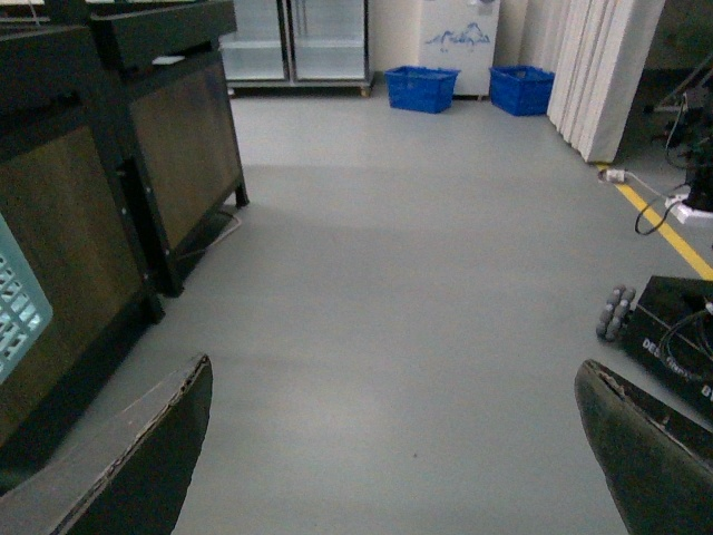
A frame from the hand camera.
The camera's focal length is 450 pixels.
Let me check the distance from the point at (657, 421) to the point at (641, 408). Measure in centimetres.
~0.4cm
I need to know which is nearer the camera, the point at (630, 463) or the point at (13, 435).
the point at (630, 463)
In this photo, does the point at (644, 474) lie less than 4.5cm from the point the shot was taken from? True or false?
false
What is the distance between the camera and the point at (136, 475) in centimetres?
~7.0cm
